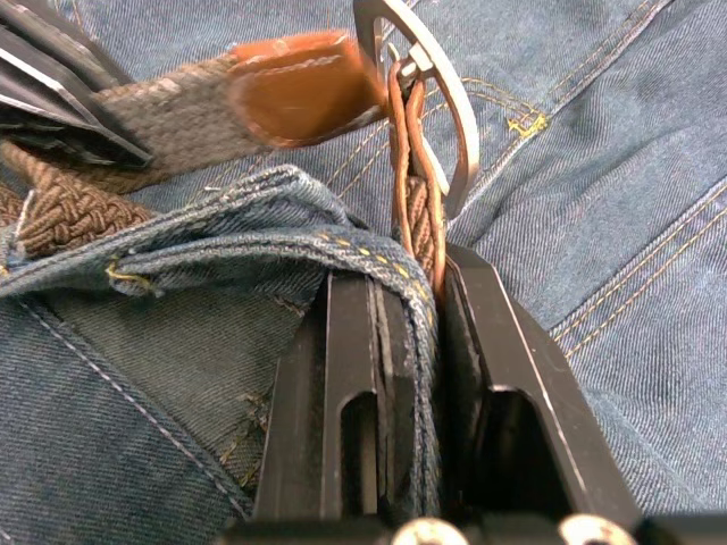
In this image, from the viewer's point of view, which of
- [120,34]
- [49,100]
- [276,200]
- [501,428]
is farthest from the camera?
[120,34]

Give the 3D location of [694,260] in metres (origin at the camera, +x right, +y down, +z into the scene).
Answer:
(0.110, -0.002, 0.147)

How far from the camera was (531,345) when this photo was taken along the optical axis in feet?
0.21

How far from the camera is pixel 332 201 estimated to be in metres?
0.09

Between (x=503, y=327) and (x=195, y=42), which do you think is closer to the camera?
(x=503, y=327)

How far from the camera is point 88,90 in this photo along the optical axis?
0.362ft

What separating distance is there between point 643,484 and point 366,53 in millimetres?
125

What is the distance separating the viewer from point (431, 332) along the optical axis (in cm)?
7.0

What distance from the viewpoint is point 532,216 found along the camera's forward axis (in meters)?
0.15

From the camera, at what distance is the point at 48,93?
0.10m

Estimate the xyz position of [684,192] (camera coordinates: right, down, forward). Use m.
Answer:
(0.117, -0.027, 0.161)

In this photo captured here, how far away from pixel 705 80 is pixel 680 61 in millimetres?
13

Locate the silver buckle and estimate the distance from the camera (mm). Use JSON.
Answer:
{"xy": [456, 102], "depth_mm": 87}

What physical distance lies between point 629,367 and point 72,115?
161 millimetres

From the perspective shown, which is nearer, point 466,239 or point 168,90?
point 168,90

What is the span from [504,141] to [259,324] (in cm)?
11.5

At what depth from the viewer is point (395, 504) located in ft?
0.21

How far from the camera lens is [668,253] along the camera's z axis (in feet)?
0.48
